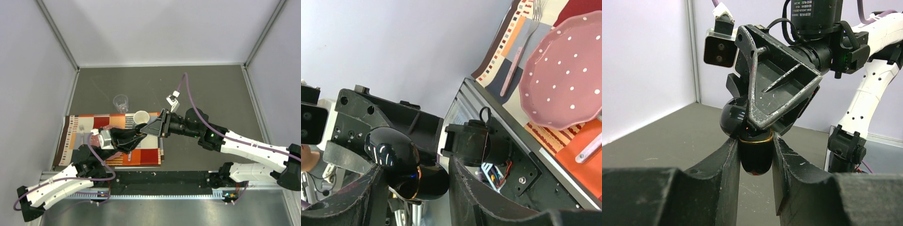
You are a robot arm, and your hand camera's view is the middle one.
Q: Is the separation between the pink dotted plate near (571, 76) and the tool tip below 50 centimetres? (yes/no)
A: Yes
